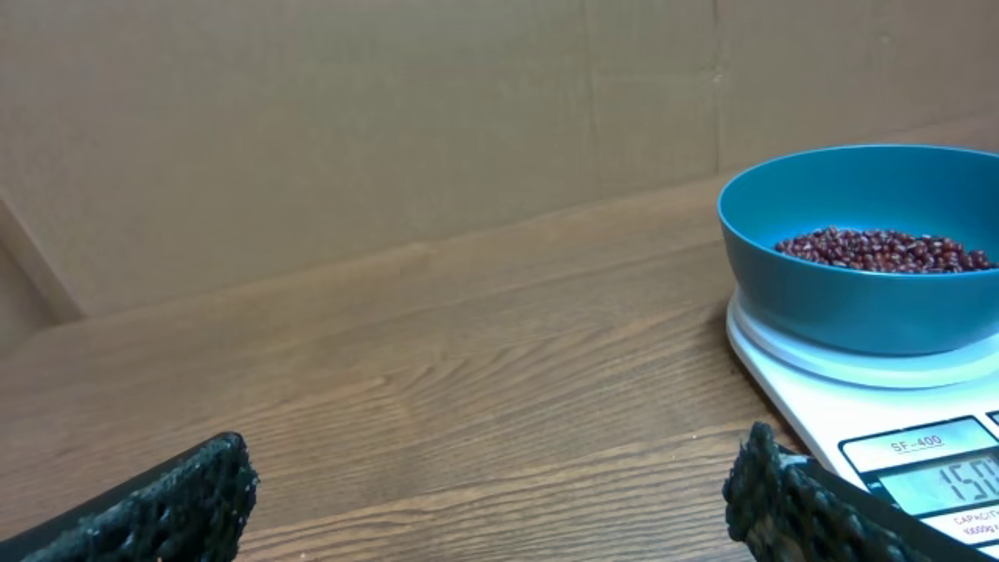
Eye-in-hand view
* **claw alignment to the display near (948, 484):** 20.1 centimetres to the right, 10.9 centimetres down
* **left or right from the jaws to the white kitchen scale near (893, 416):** Right
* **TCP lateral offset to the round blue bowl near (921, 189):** 27.6 centimetres to the right
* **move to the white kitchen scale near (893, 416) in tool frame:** 20.1 centimetres to the right, 10.2 centimetres down, 13.0 centimetres forward
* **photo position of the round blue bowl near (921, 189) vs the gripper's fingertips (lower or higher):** Higher
